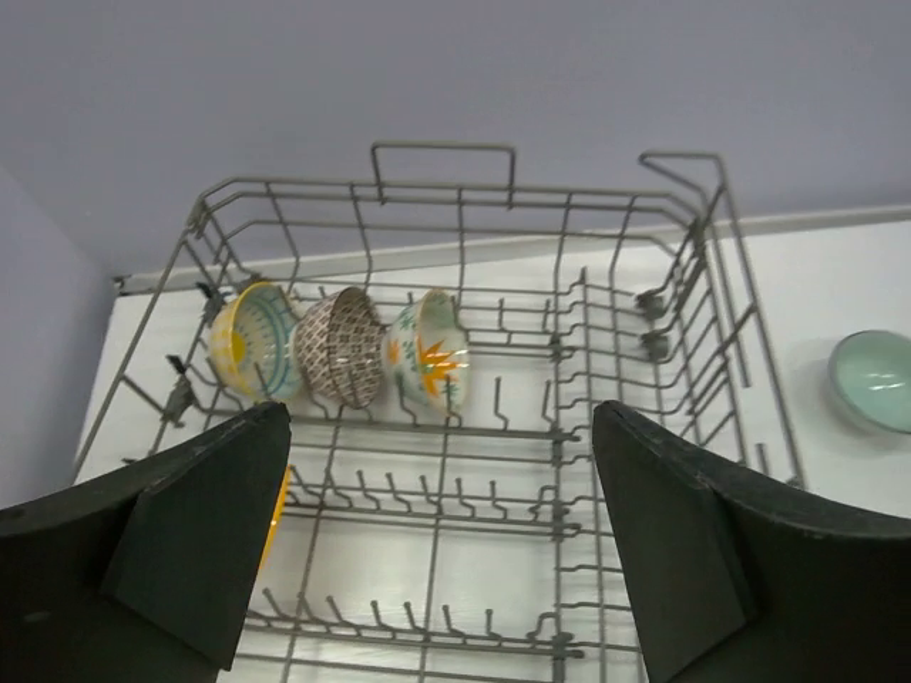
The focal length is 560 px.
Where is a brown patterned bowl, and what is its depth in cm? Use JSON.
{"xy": [336, 340], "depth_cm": 49.1}
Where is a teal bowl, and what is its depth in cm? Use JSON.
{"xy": [871, 362], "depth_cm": 57.0}
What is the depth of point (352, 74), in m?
0.49
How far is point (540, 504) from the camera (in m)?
0.51
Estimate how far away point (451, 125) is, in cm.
54.4
